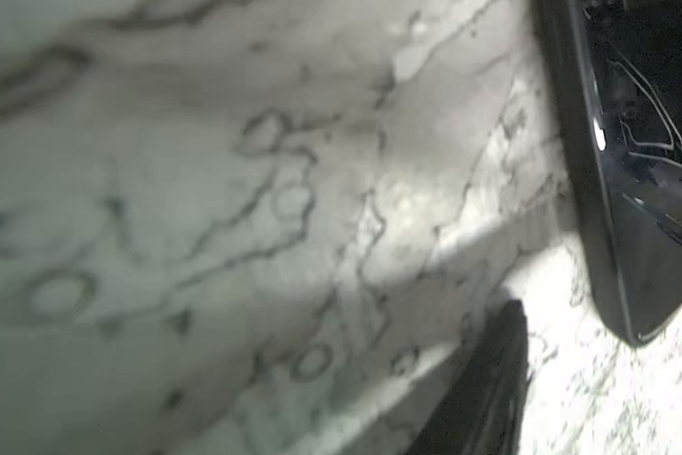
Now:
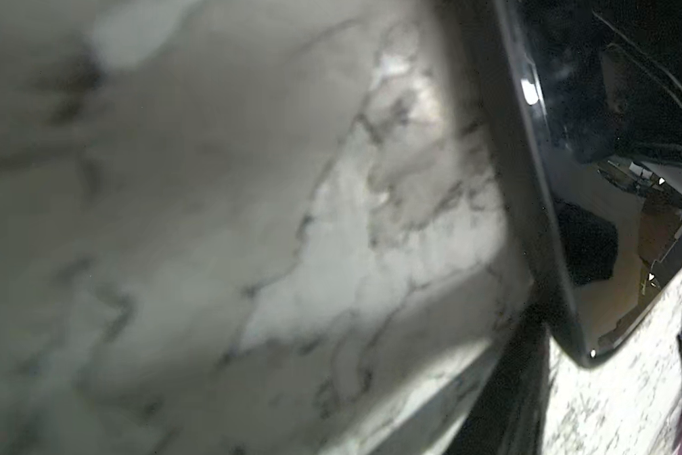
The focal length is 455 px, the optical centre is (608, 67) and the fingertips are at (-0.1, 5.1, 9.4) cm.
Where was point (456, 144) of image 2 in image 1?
[551, 145]
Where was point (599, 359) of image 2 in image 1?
[644, 342]
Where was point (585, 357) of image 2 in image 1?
[633, 338]
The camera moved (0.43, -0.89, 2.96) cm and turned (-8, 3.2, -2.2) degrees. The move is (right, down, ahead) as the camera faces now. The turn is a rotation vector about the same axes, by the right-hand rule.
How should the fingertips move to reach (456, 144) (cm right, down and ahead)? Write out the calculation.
In image 1: (551, 145)
Lens distortion: small
Without the rotation = (551, 145) rotated by (8, -3.2, 2.2) degrees = (524, 78)
Disparity in x = 524 − 456 = 68 px
Pixels from centre = 524 − 608 = -84 px
Depth = (focal length × move right − pixels from centre × move ahead) / disparity = (455 × 0.43 − (-84) × 2.96) / 68 = (195.65 − (-248.64)) / 68 = 444.29 / 68 = 6.5 cm
Right of the camera = (x − centre x) × depth / focal length = (456 − 608) × 6.5 / 455 = -2.2 cm
Down from the camera = (y − centre y) × depth / focal length = (144 − 67) × 6.5 / 455 = 1.1 cm
Offset = (right, down, depth) − fingertips = (-2.2, 1.1, 6.5) − (-0.1, 5.1, 9.4) = (-2.1, -4.0, -2.9) cm
If I closed now, would that point be between the fingertips? no
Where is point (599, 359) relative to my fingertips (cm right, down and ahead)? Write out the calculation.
In image 1: (644, 342)
Lens distortion: small
Without the rotation = (644, 342) rotated by (8, -3.2, 2.2) degrees = (608, 262)
Disparity in y = 262 − 359 = -97 px
Pixels from centre = 262 − 67 = 195 px
Depth = (focal length × move down − pixels from centre × move ahead) / disparity = (455 × (-0.89) − 195 × 2.96) / (-97) = (-404.95 − 577.2) / (-97) = -982.15 / (-97) = 10.1 cm
Right of the camera ≈ -0.2 cm
Down from the camera ≈ 6.1 cm
Offset = (right, down, depth) − fingertips = (-0.2, 6.1, 10.1) − (-0.1, 5.1, 9.4) = (-0.1, 1.0, 0.7) cm
If I closed now, would that point be between the fingertips? maybe
